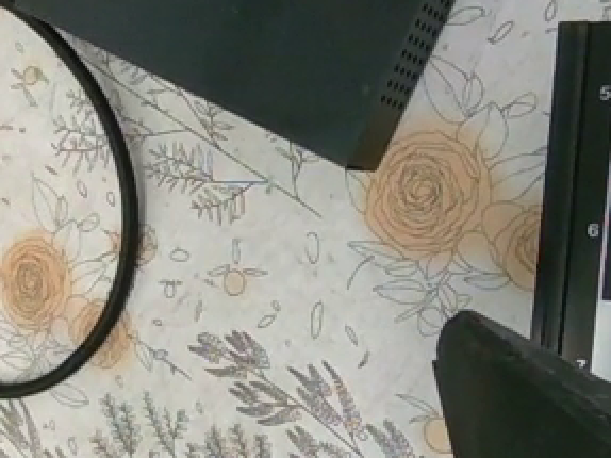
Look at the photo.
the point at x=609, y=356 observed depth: 24.7 centimeters.
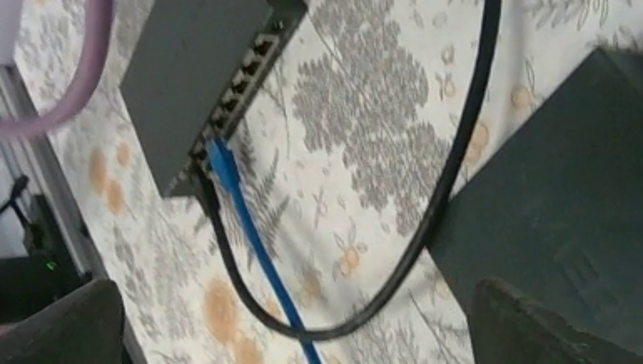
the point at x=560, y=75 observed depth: 26.4 centimeters.
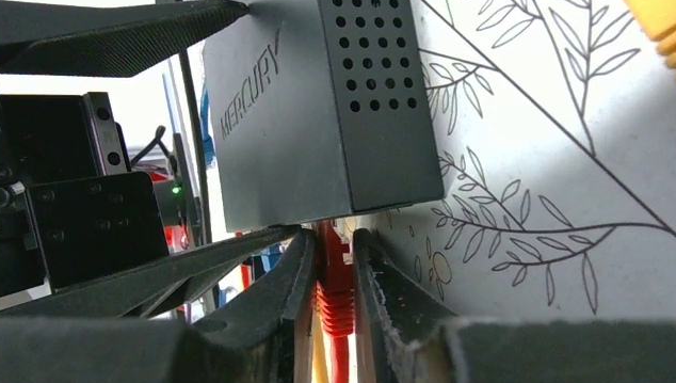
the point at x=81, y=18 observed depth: 14.3 centimeters.
